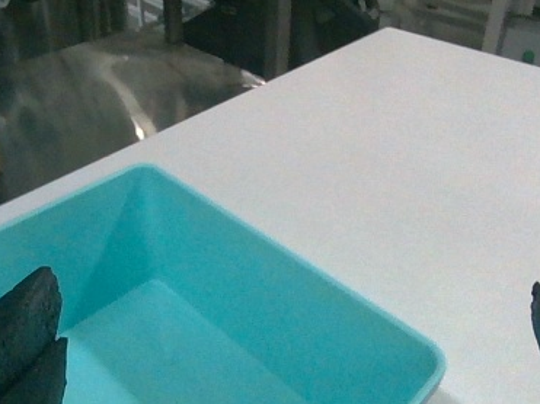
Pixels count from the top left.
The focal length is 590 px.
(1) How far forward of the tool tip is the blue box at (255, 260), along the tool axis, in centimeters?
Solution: Roughly 18.5cm ahead of the tips.
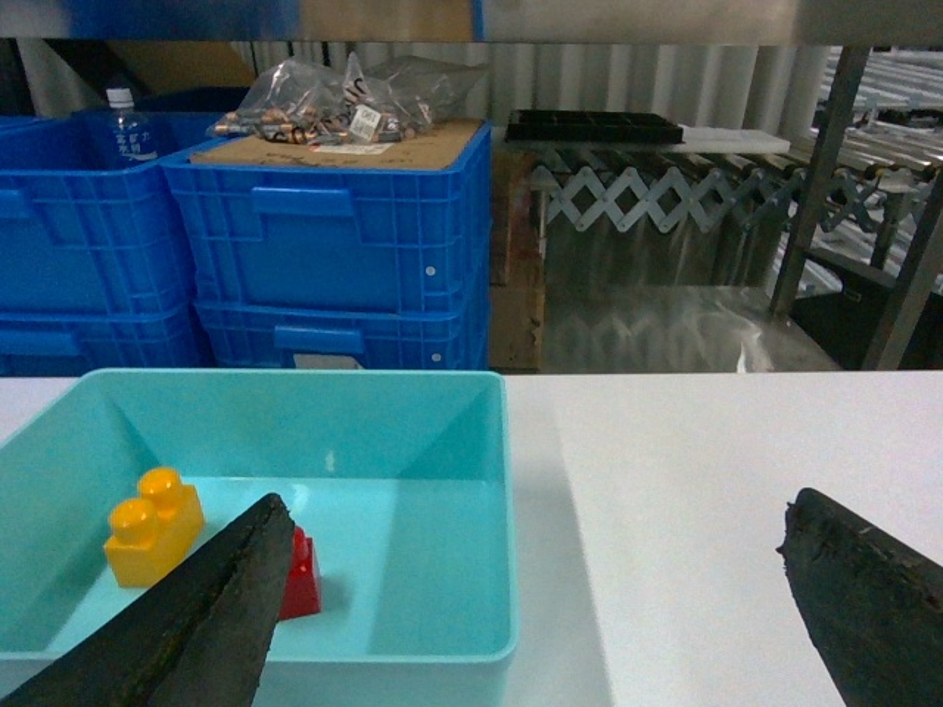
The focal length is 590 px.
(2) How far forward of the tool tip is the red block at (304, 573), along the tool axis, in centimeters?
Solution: Roughly 16.5cm ahead of the tips.
